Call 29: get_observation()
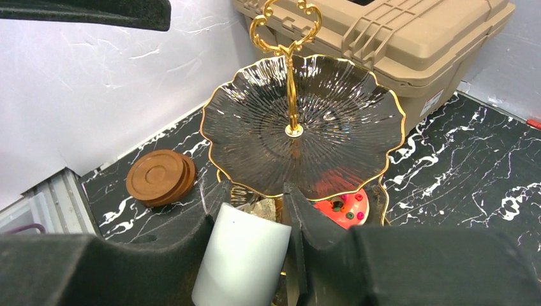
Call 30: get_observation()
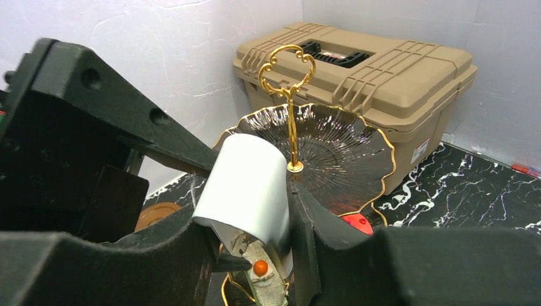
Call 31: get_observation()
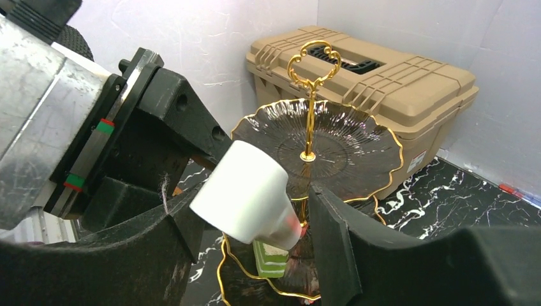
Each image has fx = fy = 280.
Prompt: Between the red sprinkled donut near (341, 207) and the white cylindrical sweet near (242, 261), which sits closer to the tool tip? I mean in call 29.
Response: The white cylindrical sweet.

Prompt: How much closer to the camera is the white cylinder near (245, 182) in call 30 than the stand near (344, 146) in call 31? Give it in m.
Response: 0.197m.

